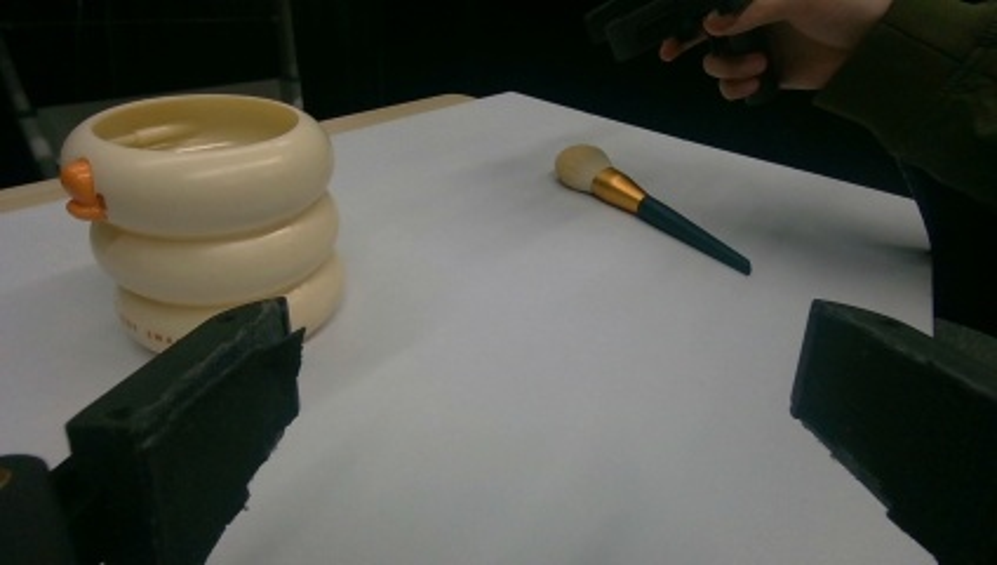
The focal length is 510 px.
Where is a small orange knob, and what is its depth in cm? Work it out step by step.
Pixel: (78, 189)
Edges: (70, 164), (91, 219)
Span in the image = √((91 - 70)² + (219 - 164)²) = 59 px
Physical span ≈ 2.1 cm
Distance from the camera = focal length · physical span / span in the image = 510 · 2.1 / 59 = 18.2 cm
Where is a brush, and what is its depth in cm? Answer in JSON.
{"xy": [652, 210], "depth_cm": 39.6}
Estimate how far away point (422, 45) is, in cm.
149.5
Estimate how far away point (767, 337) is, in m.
0.296
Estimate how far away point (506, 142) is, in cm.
53.0
